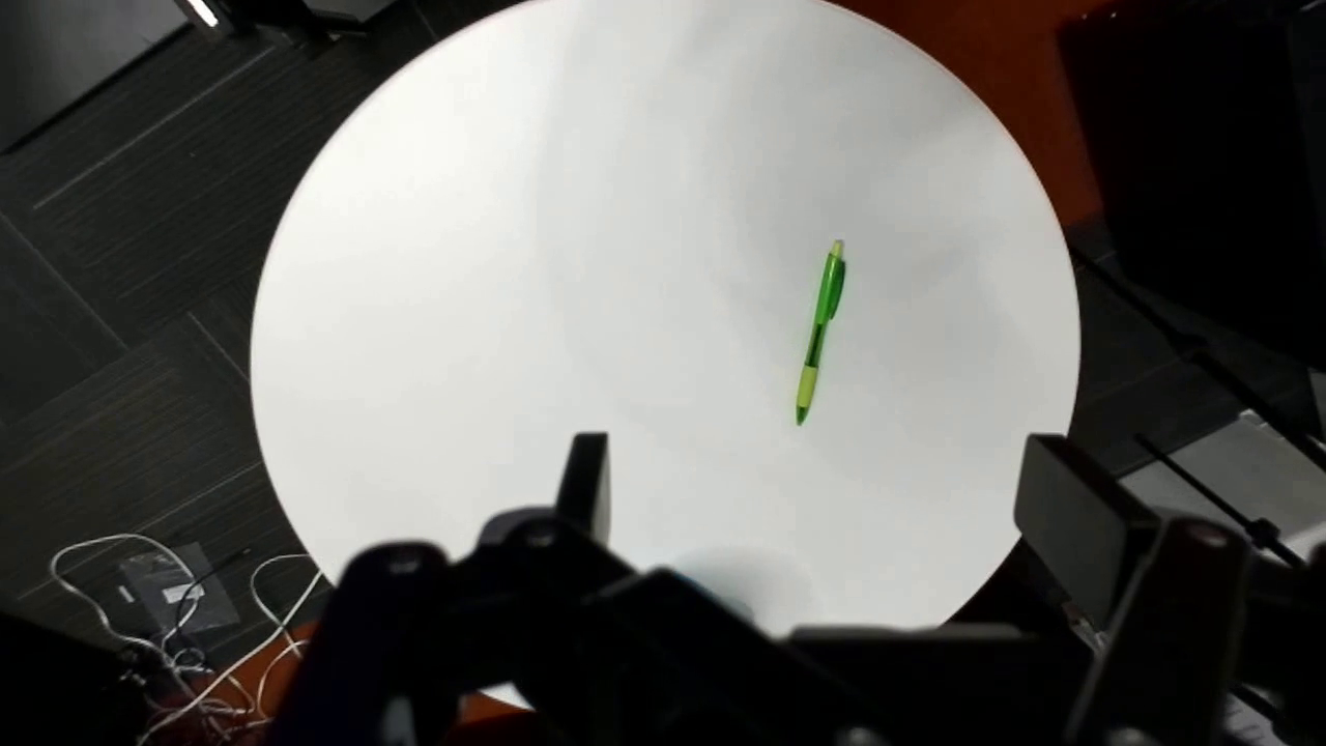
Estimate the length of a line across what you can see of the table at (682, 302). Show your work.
Real size ≈ 57.7 cm
Opposite edges: (268, 252), (1079, 351)
Size in the image = sqrt((1079 - 268)^2 + (351 - 252)^2) = 817 px
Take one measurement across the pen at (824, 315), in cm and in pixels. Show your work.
Real size ≈ 13.6 cm
Opposite edges: (802, 423), (841, 241)
Size in the image = sqrt((841 - 802)^2 + (423 - 241)^2) = 186 px
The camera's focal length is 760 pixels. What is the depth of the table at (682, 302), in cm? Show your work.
Depth = focal length * real size / size in the image = 760 * 57.7 / 817 = 53.7 cm
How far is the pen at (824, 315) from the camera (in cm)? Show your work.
Depth = focal length * real size / size in the image = 760 * 13.6 / 186 = 55.6 cm
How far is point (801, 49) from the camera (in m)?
0.458
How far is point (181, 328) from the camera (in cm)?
126.7
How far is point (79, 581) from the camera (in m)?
1.455
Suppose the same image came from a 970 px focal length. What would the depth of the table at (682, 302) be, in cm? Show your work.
Depth = focal length * real size / size in the image = 970 * 57.7 / 817 = 68.5 cm
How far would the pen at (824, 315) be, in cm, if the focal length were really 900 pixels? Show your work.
Depth = focal length * real size / size in the image = 900 * 13.6 / 186 = 65.8 cm
